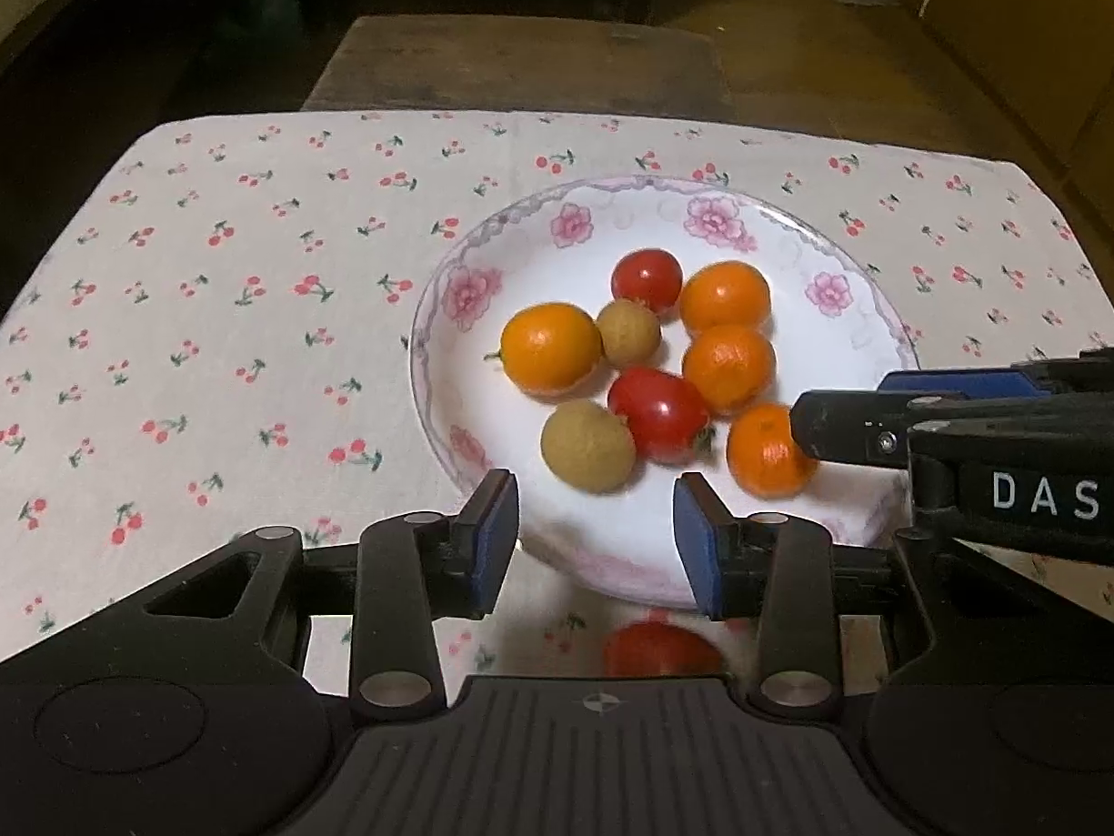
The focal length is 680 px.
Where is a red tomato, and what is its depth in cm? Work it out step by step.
Position in the image: (665, 413)
Edges: (632, 367), (692, 458)
Size in pixels = sqrt((692 - 632)^2 + (458 - 367)^2) = 109 px
Actual size: about 3.8 cm
Distance from the camera = focal length * actual size / size in pixels = 680 * 3.8 / 109 = 23.7 cm
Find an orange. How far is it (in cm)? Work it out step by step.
Position in the image: (766, 462)
Edges: (744, 413), (789, 495)
Size in pixels = sqrt((789 - 744)^2 + (495 - 413)^2) = 94 px
Actual size: about 3.2 cm
Distance from the camera = focal length * actual size / size in pixels = 680 * 3.2 / 94 = 23.1 cm
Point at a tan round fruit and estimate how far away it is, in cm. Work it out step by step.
Position in the image: (589, 449)
Edges: (547, 422), (630, 472)
Size in pixels = sqrt((630 - 547)^2 + (472 - 422)^2) = 97 px
Actual size: about 3.2 cm
Distance from the camera = focal length * actual size / size in pixels = 680 * 3.2 / 97 = 22.4 cm
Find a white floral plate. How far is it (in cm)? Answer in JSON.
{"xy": [554, 245], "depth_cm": 28.7}
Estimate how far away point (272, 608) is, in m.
0.073
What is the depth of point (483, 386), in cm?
24.4
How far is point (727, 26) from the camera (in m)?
1.105
